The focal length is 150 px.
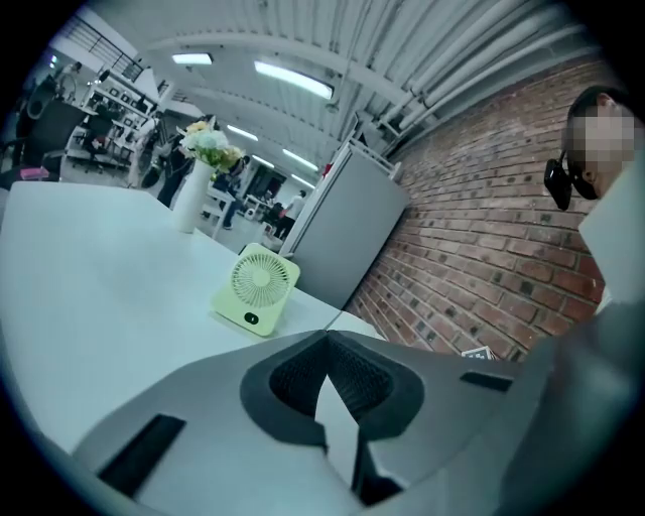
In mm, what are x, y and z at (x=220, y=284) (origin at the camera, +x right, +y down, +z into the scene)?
(-251, 68, 321)

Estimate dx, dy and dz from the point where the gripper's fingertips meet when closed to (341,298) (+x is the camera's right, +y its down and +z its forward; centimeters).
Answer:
(10.6, 24.5, 93.3)

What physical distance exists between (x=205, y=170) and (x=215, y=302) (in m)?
0.422

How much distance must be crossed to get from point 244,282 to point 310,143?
169.59 inches

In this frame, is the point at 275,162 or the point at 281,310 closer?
the point at 281,310

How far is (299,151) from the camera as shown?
367.9 centimetres

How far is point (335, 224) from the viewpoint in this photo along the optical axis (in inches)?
36.22

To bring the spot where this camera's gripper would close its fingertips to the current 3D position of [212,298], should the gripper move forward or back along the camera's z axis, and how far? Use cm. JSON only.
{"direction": "forward", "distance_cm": 13.3}

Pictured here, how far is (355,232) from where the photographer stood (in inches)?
37.20

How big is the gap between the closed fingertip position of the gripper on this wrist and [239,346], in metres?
0.206

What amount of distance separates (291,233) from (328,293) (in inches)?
18.45

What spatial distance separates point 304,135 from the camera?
3119 mm

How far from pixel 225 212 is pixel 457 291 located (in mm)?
2142

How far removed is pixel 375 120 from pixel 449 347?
2.609 m

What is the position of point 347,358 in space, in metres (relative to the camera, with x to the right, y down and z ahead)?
(0.014, 0.062, 0.082)

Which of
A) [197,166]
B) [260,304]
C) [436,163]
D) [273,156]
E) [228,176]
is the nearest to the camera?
[260,304]

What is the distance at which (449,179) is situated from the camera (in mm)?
707

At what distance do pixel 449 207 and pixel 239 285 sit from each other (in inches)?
37.75

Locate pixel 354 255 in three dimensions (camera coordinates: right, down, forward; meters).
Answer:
(0.191, -0.007, 0.980)

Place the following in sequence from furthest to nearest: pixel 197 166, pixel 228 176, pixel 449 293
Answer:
pixel 228 176 → pixel 449 293 → pixel 197 166

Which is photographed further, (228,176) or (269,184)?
(269,184)

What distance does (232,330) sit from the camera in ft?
0.766

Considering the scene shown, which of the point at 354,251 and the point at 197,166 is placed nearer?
the point at 197,166

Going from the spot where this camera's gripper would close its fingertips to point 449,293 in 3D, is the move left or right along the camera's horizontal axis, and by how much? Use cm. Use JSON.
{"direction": "right", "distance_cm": 46.7}

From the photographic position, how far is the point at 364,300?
3.232 ft

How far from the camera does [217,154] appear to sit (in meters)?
0.361

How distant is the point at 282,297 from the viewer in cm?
29.7
